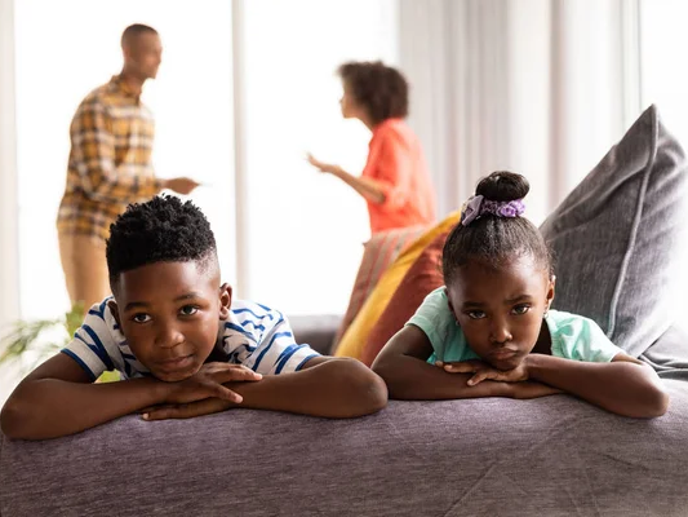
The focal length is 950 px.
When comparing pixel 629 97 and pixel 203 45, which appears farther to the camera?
pixel 203 45

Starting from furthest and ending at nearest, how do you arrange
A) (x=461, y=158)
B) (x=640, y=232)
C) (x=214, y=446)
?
(x=461, y=158) > (x=640, y=232) > (x=214, y=446)

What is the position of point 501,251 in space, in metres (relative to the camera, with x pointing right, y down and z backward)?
(0.25, -0.01, -1.48)

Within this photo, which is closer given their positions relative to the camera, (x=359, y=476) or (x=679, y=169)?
(x=359, y=476)

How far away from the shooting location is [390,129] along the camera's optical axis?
381cm

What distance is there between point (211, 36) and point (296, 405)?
3461 millimetres

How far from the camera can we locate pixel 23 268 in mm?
4438

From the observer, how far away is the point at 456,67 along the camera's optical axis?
4.34 metres

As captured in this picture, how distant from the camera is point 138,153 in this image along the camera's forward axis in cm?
378

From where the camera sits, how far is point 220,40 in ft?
14.8

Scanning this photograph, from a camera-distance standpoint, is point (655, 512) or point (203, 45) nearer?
point (655, 512)

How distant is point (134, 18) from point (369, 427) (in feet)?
11.8

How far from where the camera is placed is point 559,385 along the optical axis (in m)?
1.43

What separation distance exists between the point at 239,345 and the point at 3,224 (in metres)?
3.20

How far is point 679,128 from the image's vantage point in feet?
9.48

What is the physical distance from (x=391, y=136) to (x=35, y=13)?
6.16 ft

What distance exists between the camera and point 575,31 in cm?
360

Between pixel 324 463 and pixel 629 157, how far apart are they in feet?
3.03

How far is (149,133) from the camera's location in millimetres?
3813

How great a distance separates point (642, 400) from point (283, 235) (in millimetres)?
3227

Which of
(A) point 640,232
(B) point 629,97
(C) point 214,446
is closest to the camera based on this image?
(C) point 214,446

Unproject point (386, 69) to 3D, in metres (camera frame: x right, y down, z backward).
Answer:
(0.18, -0.78, -3.92)

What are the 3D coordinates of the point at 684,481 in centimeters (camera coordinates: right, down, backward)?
(49, 32, -136)
